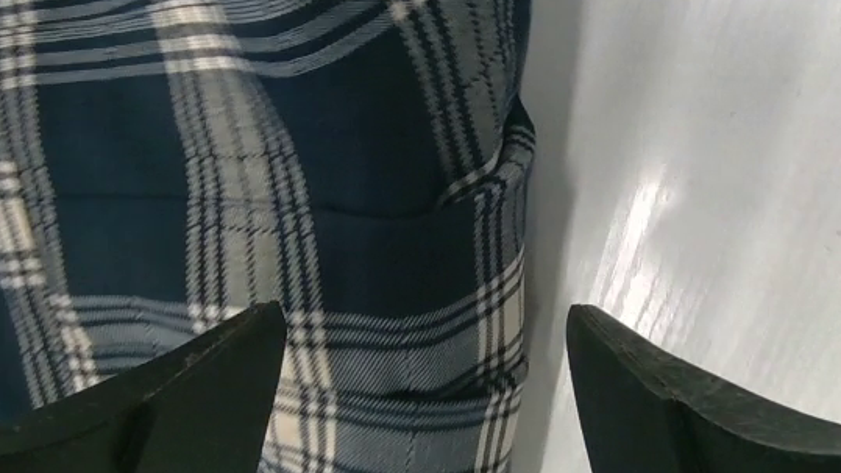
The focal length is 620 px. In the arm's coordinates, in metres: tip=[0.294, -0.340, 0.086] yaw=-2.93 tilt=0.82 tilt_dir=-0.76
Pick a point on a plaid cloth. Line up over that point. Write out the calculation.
Plaid cloth: at (233, 78)
Where the gripper would land: (488, 267)
Gap right in the picture: about -0.063 m
Gap up in the picture: about 0.053 m
Picture right, in the arm's axes = (cos(yaw), sin(yaw)) = (cos(-2.93), sin(-2.93)) = (-0.978, -0.210)
Picture up, in the arm's axes = (-sin(yaw), cos(yaw)) = (0.210, -0.978)
Move = gap right * picture right + gap up * picture up = -0.063 * (-0.978, -0.210) + 0.053 * (0.210, -0.978) = (0.073, -0.039) m
Goal = tip + move = (0.294, -0.340) + (0.073, -0.039) = (0.367, -0.379) m
Distance to move = sqrt(0.073^2 + (-0.039)^2) = 0.083 m
Lined up to begin with (within 0.02 m)? 0.083 >= 0.02, so no
